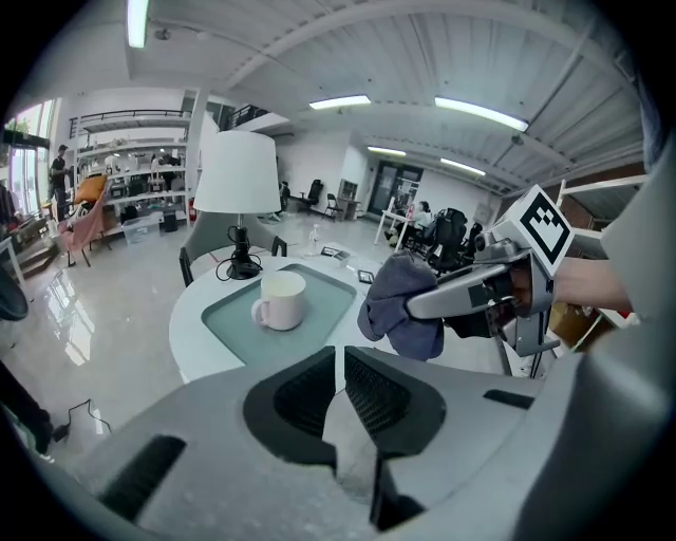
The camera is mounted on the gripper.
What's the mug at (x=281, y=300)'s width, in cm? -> 8.2 cm, roughly.
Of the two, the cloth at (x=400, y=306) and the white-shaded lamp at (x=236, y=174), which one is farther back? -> Looks like the white-shaded lamp.
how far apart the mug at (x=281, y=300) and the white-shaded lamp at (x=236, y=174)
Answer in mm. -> They're about 258 mm apart.
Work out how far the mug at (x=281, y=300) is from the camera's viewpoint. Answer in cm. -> The depth is 26.0 cm.
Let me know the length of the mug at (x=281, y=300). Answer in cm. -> Roughly 11.8 cm at its longest.
